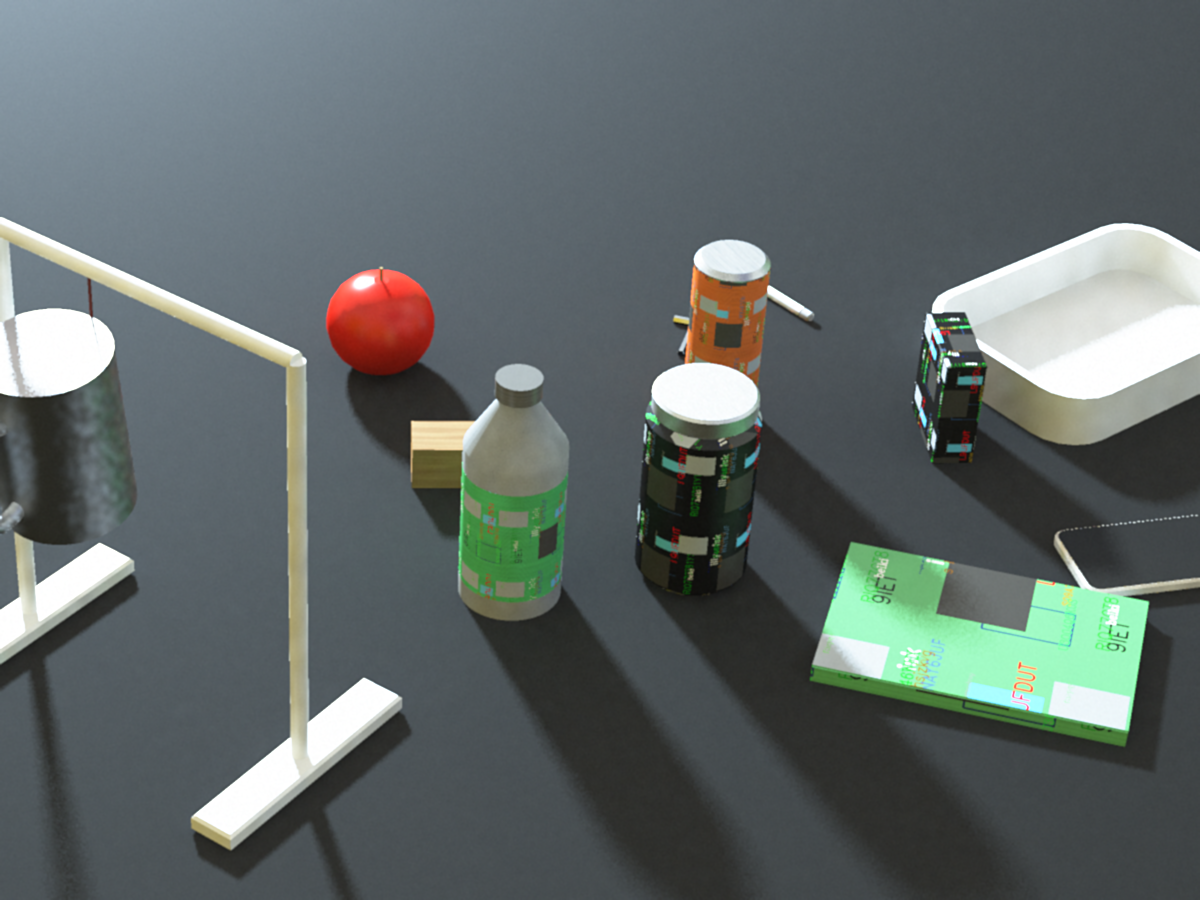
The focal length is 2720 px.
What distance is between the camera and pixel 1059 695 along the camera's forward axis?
1708 mm

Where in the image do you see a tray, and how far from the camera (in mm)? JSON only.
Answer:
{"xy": [1088, 332], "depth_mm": 2079}

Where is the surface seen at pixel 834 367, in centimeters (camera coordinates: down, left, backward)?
(-6.1, -17.5, -202.5)

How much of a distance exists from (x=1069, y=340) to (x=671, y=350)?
30.6cm

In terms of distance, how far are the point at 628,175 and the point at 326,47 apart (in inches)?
13.17

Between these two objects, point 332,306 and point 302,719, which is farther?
point 332,306

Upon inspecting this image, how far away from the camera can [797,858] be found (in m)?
1.591

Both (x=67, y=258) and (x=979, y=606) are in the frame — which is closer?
(x=67, y=258)

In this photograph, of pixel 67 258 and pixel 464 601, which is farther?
pixel 464 601

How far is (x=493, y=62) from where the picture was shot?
239.7 centimetres

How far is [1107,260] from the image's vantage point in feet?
7.055

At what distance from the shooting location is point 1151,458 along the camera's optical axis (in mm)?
1950

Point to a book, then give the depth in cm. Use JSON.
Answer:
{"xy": [983, 643], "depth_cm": 174.6}

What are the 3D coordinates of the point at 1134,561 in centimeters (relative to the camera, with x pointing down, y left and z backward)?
(7.5, -36.0, -183.4)

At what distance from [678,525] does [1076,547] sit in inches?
11.34

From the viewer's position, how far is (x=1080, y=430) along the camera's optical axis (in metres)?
1.952

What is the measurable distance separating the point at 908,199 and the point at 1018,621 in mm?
569

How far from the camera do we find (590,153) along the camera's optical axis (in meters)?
2.272

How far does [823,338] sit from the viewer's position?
6.748 feet
